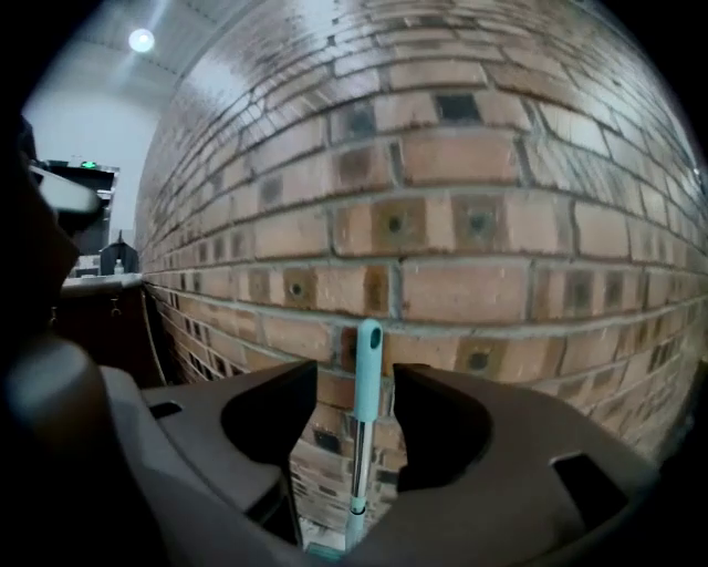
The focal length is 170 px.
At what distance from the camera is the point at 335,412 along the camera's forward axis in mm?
186

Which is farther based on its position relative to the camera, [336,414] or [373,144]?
[336,414]

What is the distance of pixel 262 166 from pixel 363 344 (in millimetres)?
257

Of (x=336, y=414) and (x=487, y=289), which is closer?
(x=487, y=289)

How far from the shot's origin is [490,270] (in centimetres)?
11.8

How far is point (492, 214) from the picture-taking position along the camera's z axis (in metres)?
0.112

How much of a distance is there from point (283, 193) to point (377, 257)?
13.8 cm

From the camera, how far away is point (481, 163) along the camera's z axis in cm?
10.8

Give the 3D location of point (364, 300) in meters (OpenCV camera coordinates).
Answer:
(0.009, 0.019, 0.159)

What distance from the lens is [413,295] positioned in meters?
0.143

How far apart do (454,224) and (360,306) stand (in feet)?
0.370

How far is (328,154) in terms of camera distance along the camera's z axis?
155 mm

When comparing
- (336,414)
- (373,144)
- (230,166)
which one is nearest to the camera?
(373,144)

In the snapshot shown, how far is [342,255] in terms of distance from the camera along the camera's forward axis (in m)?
0.162

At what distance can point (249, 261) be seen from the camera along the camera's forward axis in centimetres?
21.0

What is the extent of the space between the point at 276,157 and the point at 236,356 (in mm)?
329

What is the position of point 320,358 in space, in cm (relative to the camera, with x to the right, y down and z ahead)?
(-4.1, 9.2, 18.4)
